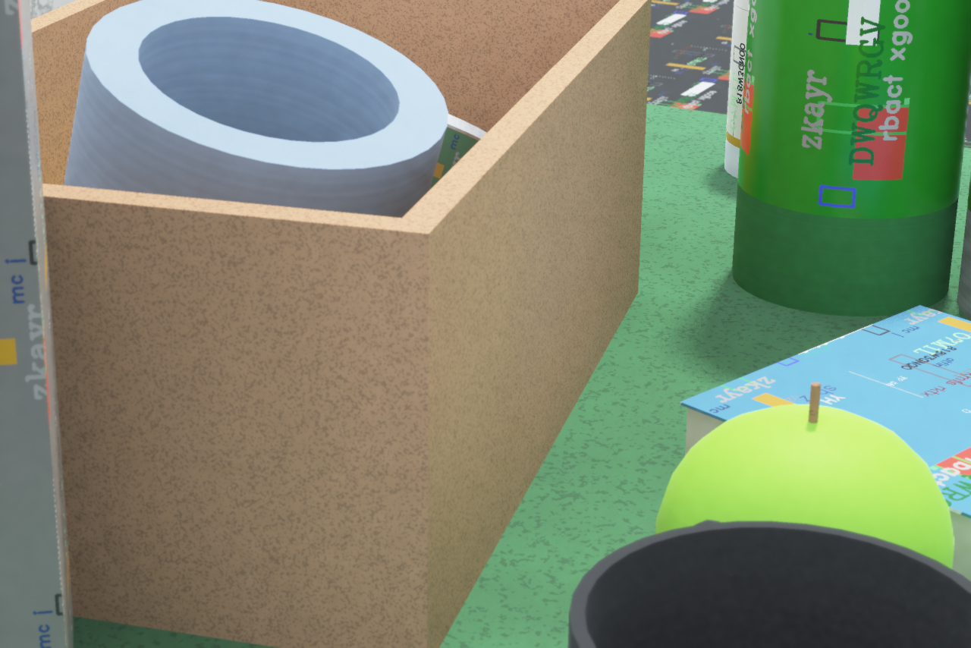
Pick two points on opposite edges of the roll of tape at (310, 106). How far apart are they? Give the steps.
Physical size ~ 10.4 cm
Edges: (80, 85), (447, 120)
Apparent size = sqrt((447 - 80)**2 + (120 - 85)**2) = 369 px
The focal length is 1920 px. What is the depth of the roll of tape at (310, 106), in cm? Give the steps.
Depth = focal length * physical size / apparent size = 1920 * 10.4 / 369 = 54.1 cm
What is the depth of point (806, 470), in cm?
46.7
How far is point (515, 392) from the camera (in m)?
0.572
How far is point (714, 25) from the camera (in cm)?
415.3
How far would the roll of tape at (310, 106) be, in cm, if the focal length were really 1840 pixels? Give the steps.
Depth = focal length * physical size / apparent size = 1840 * 10.4 / 369 = 51.9 cm
